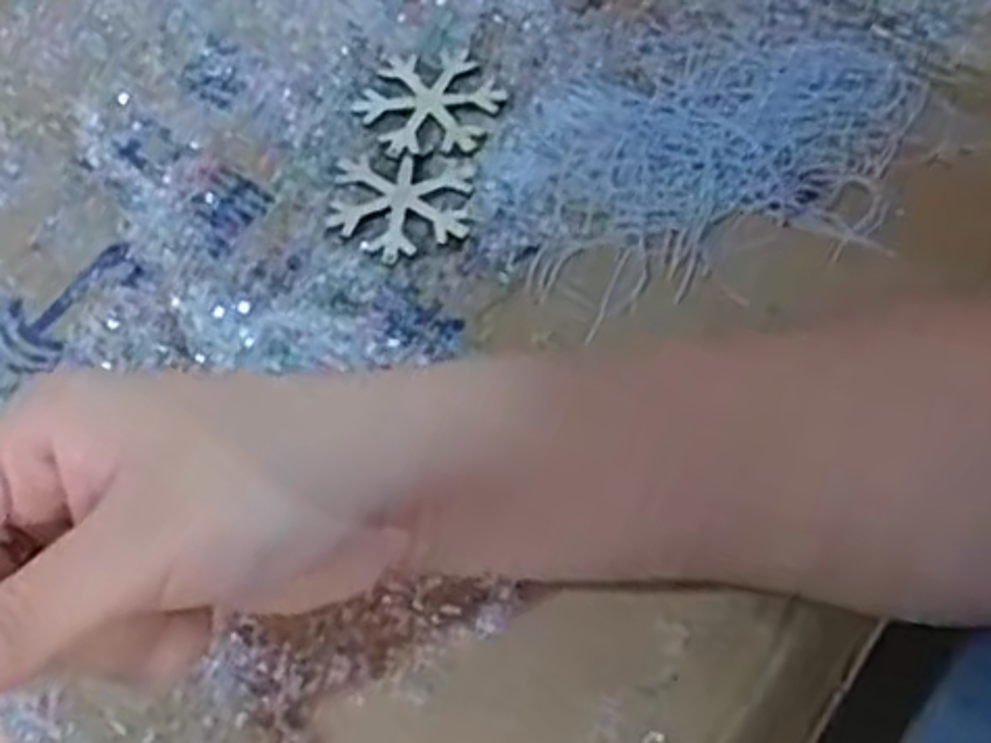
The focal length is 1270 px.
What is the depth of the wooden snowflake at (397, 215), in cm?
46.1
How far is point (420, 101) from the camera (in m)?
0.481
